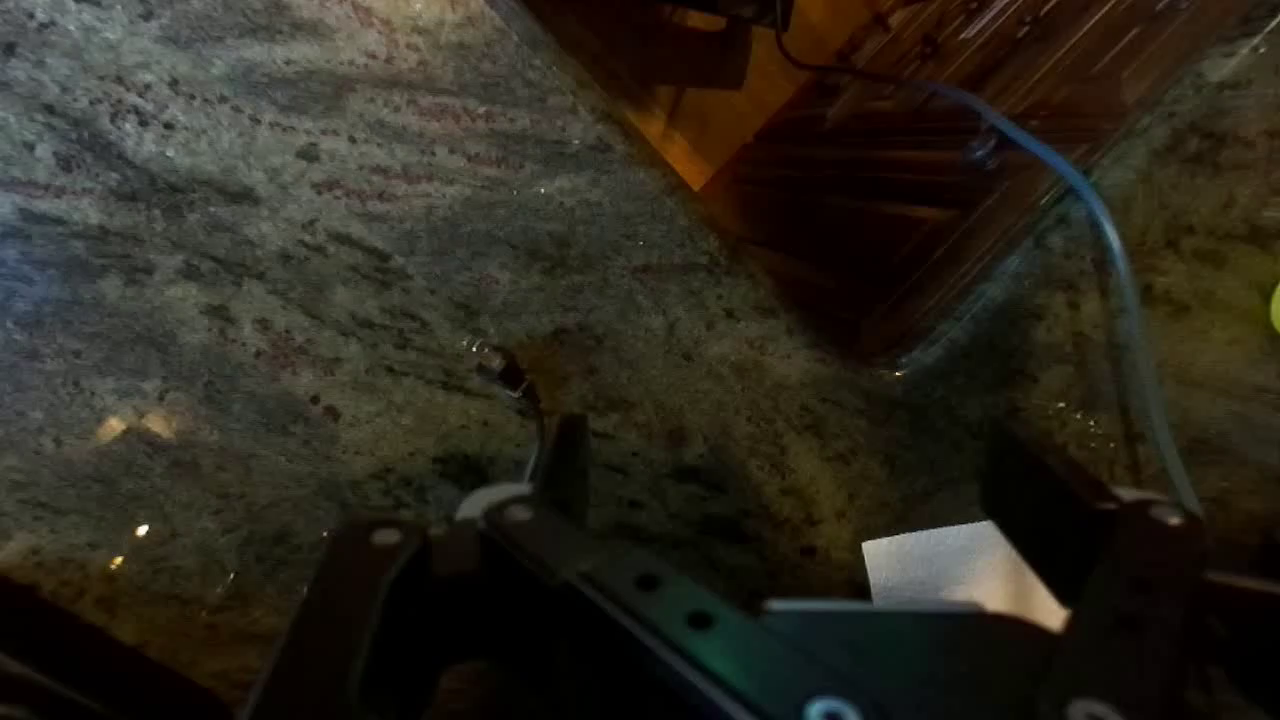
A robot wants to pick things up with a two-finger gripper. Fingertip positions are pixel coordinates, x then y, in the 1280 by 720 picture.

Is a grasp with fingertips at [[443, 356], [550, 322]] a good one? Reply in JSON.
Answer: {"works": false, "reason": "slips"}

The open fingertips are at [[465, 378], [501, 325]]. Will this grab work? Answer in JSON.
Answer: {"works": false, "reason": "slips"}

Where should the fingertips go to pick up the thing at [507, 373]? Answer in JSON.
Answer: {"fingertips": [[491, 395], [530, 346]]}

